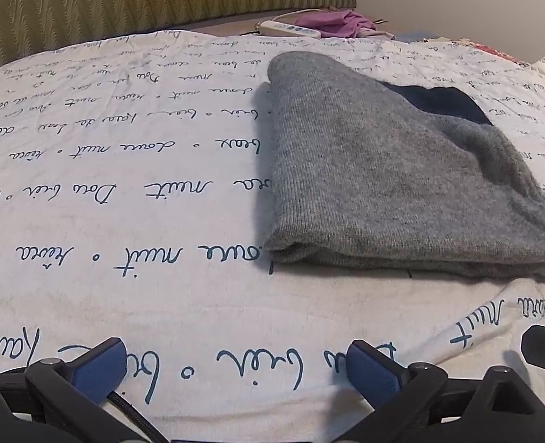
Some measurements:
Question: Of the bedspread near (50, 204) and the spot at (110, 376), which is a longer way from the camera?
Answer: The bedspread near (50, 204)

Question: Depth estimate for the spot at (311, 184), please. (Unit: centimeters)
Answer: 19.3 centimeters

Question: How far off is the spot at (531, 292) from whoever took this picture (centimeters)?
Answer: 17.5 centimeters

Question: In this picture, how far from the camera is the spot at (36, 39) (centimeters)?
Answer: 72.1 centimeters

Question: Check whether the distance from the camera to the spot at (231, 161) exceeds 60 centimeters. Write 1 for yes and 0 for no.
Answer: 0

